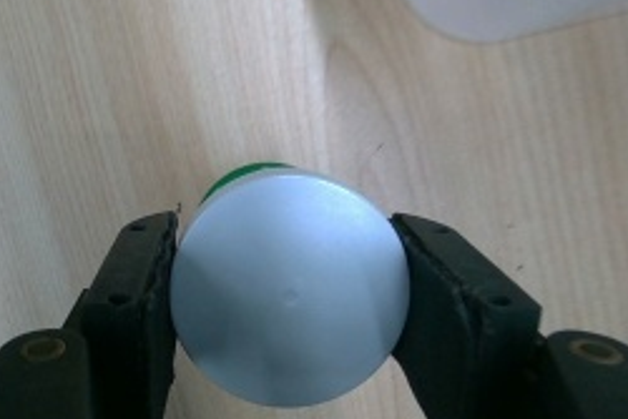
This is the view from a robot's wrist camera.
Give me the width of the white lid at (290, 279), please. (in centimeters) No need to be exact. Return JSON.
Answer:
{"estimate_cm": 4}
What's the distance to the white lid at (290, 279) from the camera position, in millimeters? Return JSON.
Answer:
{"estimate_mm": 87}
